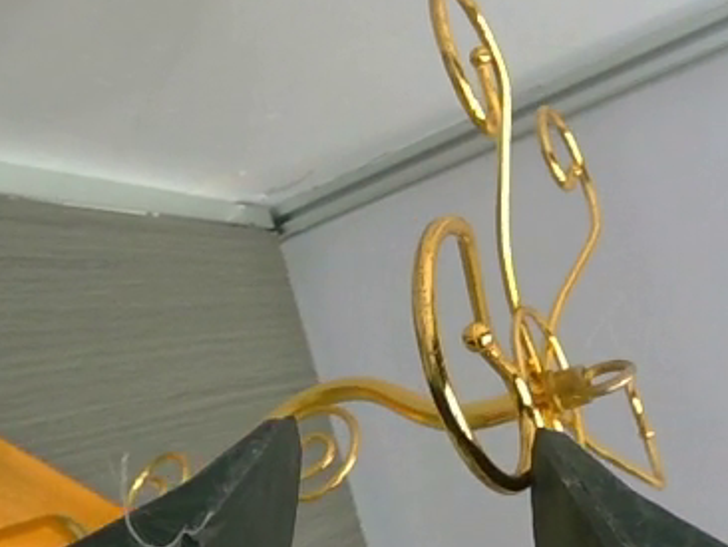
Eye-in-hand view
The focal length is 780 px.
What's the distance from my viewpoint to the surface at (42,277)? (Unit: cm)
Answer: 50.1 cm from the camera.
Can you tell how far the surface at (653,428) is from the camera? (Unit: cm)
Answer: The camera is 64.8 cm from the surface at (653,428).
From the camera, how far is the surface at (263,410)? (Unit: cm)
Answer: Approximately 64.3 cm.
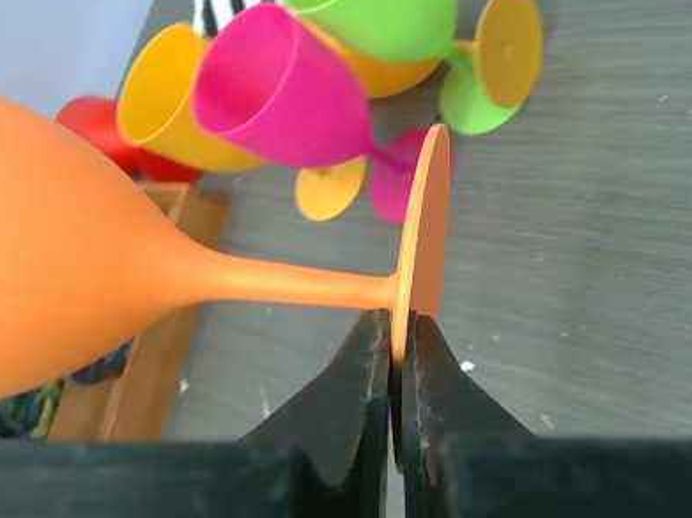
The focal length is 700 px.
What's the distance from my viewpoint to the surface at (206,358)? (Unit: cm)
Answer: 60.1 cm from the camera.
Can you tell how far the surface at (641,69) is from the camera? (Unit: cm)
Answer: The camera is 41.0 cm from the surface at (641,69).
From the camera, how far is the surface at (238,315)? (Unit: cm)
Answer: Approximately 59.0 cm.
